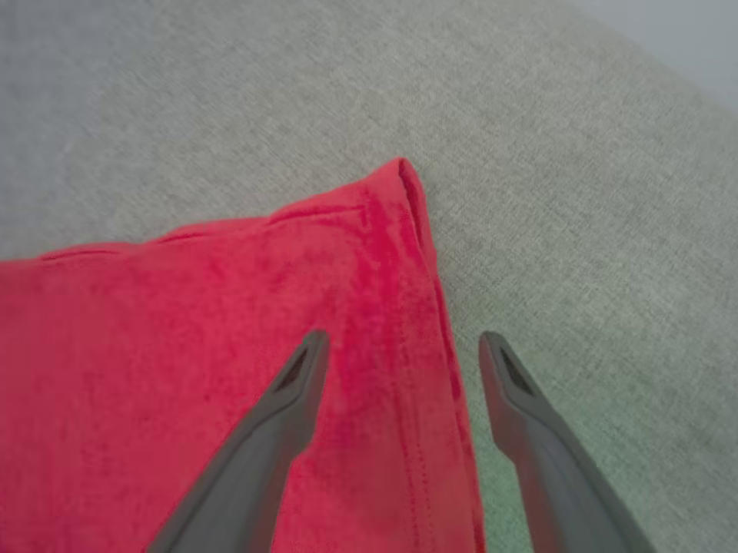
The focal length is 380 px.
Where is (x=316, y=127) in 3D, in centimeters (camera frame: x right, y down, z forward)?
(-2.2, -6.2, 16.0)

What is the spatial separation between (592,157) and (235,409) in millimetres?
179

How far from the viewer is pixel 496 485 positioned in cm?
12.1

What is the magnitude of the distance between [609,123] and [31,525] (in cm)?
28.9

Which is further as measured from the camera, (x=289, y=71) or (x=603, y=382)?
(x=289, y=71)

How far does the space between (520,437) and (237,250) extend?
123 millimetres

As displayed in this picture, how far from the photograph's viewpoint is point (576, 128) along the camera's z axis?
16.1 centimetres

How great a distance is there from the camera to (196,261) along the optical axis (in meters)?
0.155

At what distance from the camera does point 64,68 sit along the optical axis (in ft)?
0.565

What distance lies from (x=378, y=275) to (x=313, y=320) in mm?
31

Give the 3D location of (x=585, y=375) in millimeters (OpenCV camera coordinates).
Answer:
(79, 36, 132)

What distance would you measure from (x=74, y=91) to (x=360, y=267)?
14.8 centimetres

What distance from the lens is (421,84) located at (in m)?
0.166

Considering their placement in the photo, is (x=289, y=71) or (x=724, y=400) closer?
(x=724, y=400)

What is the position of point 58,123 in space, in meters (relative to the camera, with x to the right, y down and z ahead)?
(-0.131, -0.065, 0.165)

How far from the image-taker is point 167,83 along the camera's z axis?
0.168 m

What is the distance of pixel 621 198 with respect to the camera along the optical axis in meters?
0.151

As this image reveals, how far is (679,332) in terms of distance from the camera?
13.6cm

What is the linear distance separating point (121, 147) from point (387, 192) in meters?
0.111

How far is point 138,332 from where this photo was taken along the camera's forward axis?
155 millimetres
